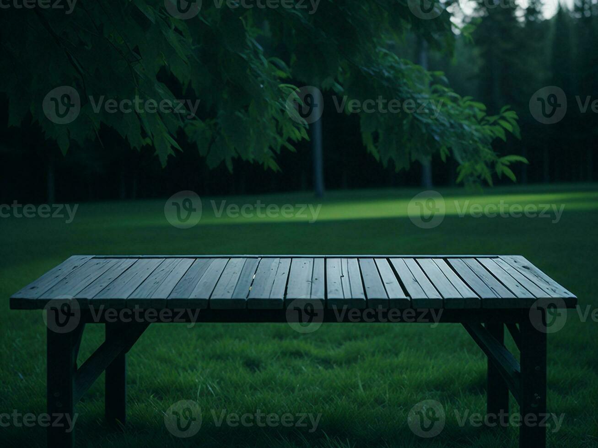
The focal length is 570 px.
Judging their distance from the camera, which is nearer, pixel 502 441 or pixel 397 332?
pixel 502 441

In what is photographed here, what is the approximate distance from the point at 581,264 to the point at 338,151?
40824 millimetres

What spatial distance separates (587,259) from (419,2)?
608cm

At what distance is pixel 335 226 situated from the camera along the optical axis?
14.7 meters

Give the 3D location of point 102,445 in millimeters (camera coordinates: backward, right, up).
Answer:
(-2986, -1031, -1162)

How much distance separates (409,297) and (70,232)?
14.5m

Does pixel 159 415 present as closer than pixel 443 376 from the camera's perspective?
Yes

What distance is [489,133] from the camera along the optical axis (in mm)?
4859

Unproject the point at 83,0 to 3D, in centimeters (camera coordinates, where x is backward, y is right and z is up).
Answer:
(-311, -118, 122)

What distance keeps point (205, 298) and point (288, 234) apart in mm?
10737

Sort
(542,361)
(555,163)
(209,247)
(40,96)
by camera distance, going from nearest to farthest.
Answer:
(542,361) < (40,96) < (209,247) < (555,163)

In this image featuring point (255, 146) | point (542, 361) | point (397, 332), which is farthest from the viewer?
point (397, 332)

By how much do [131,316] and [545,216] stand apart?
15.7 m

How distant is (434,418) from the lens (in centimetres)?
327

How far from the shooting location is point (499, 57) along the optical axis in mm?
50281

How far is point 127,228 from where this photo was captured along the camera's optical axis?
15.9 metres

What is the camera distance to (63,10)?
121 inches

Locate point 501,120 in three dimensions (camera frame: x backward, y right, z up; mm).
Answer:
(-4699, 1672, 857)

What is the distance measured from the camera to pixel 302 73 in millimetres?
3559

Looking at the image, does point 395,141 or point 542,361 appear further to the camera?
point 395,141

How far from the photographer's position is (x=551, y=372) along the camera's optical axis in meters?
4.07

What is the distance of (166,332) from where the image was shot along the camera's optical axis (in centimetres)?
539

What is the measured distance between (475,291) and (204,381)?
2.19 meters
